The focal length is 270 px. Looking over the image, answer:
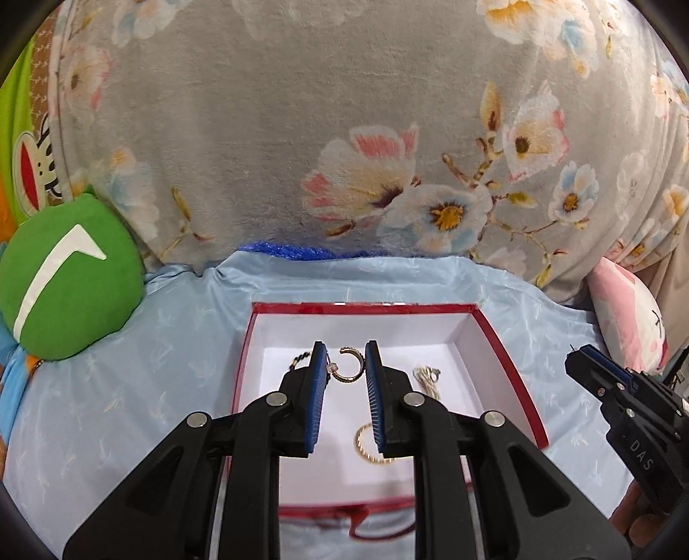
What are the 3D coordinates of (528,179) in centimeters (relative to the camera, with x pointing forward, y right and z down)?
(38.2, 34.3, -18.7)

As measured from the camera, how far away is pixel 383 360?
1.261 feet

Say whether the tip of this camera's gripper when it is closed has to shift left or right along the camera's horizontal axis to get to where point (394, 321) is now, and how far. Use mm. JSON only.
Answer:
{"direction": "right", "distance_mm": 71}

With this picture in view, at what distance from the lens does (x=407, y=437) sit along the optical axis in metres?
0.065

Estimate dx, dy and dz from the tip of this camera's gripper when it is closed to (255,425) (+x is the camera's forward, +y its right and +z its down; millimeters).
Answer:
(-65, -25, 7)

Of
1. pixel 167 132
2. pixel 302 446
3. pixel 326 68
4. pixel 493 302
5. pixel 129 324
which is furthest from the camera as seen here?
pixel 493 302

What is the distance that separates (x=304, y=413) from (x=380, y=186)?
0.391 m

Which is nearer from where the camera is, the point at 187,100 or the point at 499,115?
the point at 187,100

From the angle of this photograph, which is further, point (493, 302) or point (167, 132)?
point (493, 302)

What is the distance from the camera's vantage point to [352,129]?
0.333m

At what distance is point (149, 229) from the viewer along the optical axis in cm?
40.4

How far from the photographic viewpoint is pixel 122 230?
380 millimetres

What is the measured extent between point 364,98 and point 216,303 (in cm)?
38.6

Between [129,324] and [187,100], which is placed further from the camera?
[129,324]

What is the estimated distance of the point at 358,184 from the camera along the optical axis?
0.402 meters

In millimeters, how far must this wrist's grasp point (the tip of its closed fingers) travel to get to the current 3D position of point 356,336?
257

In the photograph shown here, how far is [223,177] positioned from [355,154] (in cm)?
21.1

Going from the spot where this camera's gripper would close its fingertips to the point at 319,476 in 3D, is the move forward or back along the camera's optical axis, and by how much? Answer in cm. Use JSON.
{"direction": "forward", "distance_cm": 10.5}

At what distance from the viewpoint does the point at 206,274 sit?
1.464 feet

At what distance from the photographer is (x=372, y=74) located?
0.892 ft

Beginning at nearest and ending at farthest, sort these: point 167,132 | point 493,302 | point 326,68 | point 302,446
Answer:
1. point 302,446
2. point 326,68
3. point 167,132
4. point 493,302

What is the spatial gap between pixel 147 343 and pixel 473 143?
1.992ft

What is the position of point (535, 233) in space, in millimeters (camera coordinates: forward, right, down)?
(467, 421, -101)

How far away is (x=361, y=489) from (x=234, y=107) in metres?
0.508

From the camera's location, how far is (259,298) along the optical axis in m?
0.446

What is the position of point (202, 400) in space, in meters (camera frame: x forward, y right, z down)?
(0.290, -0.188, 0.160)

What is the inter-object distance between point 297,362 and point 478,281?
1.228 feet
